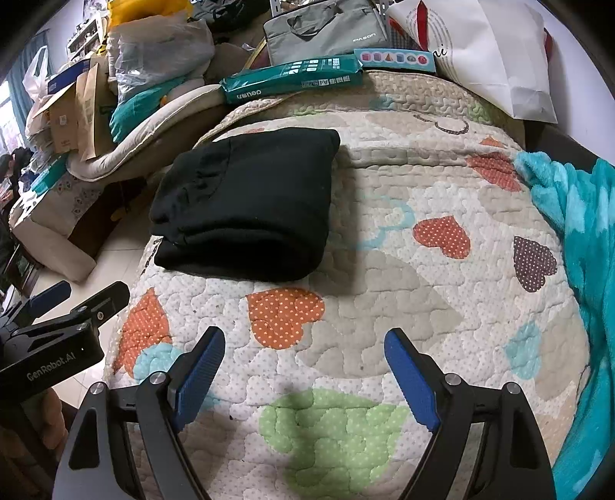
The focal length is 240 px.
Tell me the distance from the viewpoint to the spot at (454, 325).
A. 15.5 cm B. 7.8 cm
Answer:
A
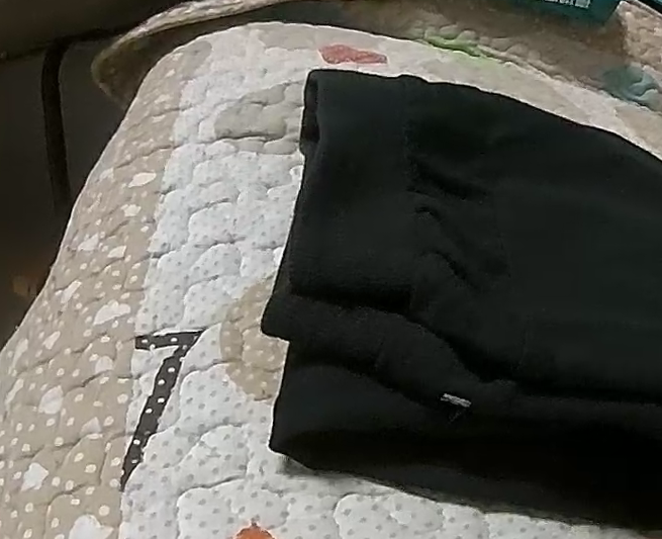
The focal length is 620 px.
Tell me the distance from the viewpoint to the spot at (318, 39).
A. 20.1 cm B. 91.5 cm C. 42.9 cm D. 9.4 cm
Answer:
C
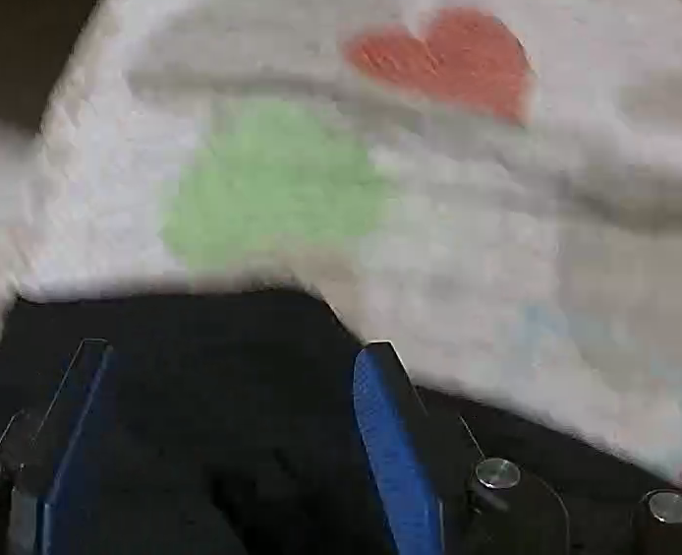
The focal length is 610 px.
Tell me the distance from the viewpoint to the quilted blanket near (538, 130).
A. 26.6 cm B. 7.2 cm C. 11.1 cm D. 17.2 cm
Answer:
A
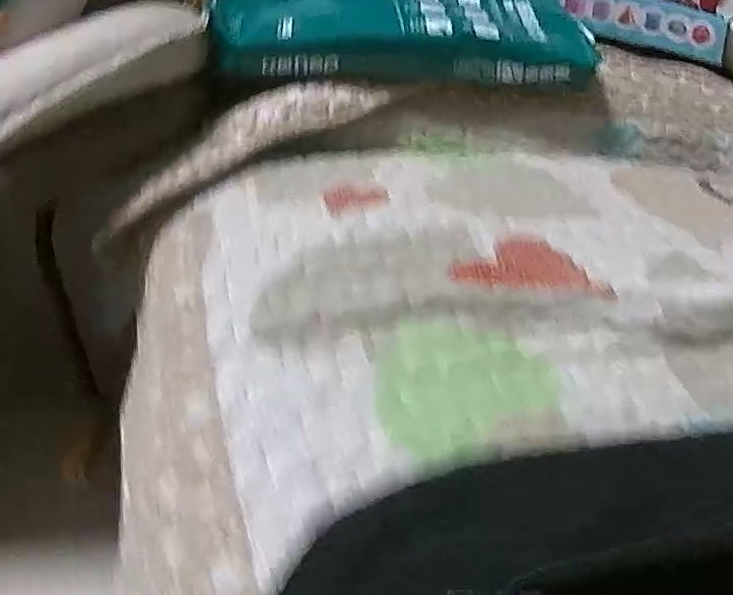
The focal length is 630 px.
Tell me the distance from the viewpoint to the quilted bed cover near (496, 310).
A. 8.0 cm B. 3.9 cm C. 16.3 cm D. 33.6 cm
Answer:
D
